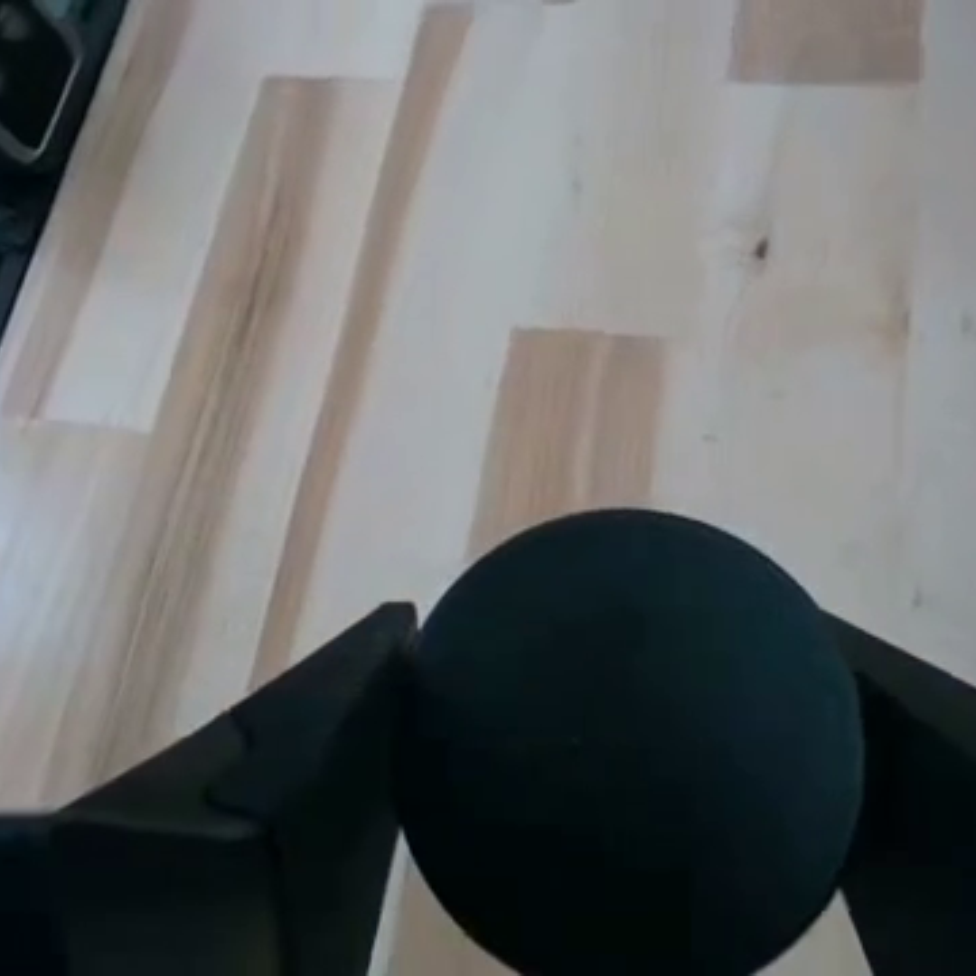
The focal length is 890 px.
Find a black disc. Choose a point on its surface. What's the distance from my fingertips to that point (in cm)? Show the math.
Where the fingertips would meet: at (606, 644), depth ≈ 10.9 cm
Black disc: at (630, 741), depth ≈ 8.4 cm
Forward = object depth − fingertip depth = 8.4 − 10.9 = -2.5 cm
Right of the fingertips ≈ 0.0 cm
Down from the fingertips ≈ 0.5 cm
Total distance = √(forward² + right² + down²) = √((-2.5)² + 0.0² + 0.5²) = 2.5 cm
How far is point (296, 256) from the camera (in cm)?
23.2
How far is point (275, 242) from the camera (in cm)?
23.5
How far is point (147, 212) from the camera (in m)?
0.25
